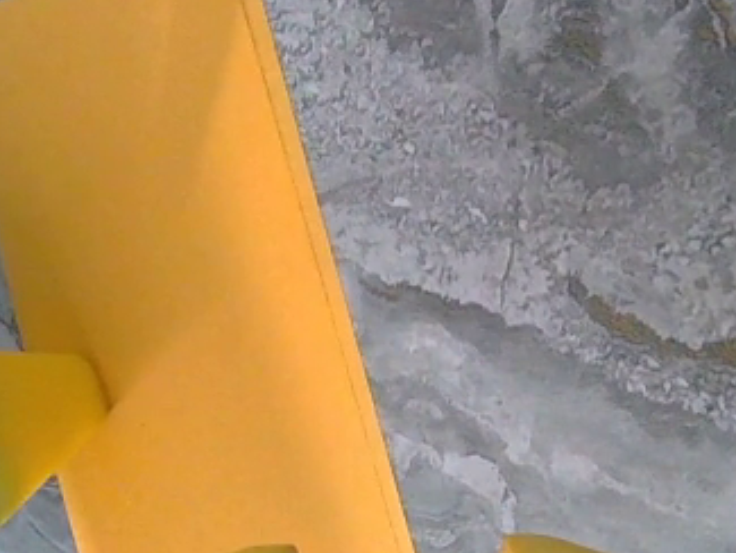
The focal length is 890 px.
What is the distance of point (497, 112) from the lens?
130mm

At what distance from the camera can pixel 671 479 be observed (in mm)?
124

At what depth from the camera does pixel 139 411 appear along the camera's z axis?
204 mm

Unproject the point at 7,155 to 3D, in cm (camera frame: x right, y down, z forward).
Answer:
(-8.9, -3.0, 22.1)

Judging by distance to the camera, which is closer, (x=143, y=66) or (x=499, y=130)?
(x=499, y=130)

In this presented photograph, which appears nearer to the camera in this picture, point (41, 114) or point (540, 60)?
point (540, 60)

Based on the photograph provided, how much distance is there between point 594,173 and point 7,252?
0.168 meters

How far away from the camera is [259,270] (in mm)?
171

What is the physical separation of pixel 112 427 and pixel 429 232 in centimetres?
10.6

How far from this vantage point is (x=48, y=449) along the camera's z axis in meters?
0.179

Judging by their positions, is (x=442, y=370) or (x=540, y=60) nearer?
(x=540, y=60)

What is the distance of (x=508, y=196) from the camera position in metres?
0.132

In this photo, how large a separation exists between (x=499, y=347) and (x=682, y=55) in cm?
5.3

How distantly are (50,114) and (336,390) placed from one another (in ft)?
0.316

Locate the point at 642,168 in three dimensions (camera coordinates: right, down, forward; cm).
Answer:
(3.7, -1.4, 11.7)

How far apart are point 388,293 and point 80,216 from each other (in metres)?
0.088

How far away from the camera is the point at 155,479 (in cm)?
20.5

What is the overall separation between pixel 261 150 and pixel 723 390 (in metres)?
0.091

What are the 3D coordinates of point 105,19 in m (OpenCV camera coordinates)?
(-0.056, -0.055, 0.187)

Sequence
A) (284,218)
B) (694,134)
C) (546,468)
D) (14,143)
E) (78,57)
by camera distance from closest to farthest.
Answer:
(694,134) < (546,468) < (284,218) < (78,57) < (14,143)

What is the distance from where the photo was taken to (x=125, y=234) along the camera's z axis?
19.4 centimetres

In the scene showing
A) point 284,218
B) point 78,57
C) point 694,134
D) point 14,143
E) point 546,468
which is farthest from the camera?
point 14,143

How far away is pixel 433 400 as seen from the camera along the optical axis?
5.95 inches
